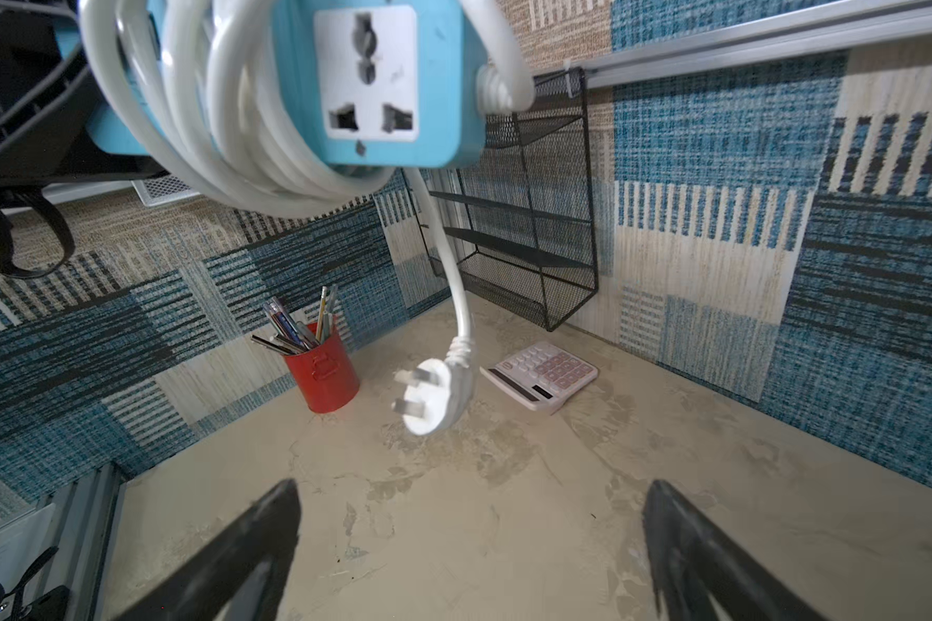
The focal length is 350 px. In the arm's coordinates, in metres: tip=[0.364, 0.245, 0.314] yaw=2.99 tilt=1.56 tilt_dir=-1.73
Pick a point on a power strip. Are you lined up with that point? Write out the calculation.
Power strip: pixel (368, 75)
Spot straight below the gripper: below the picture
Gap right in the picture ~ -0.017 m
Gap up in the picture ~ 0.069 m
Picture right, in the arm's axes = (cos(yaw), sin(yaw)) = (cos(2.99), sin(2.99)) = (-0.989, 0.151)
Picture up, in the arm's axes = (-sin(yaw), cos(yaw)) = (-0.151, -0.989)
Move = gap right * picture right + gap up * picture up = -0.017 * (-0.989, 0.151) + 0.069 * (-0.151, -0.989) = (0.006, -0.071) m
Target = tip + move = (0.364, 0.245) + (0.006, -0.071) = (0.370, 0.174) m
Length of the move = sqrt(0.006**2 + (-0.071)**2) = 0.071 m
Lined up (within 0.02 m)? 0.071 >= 0.02, so no
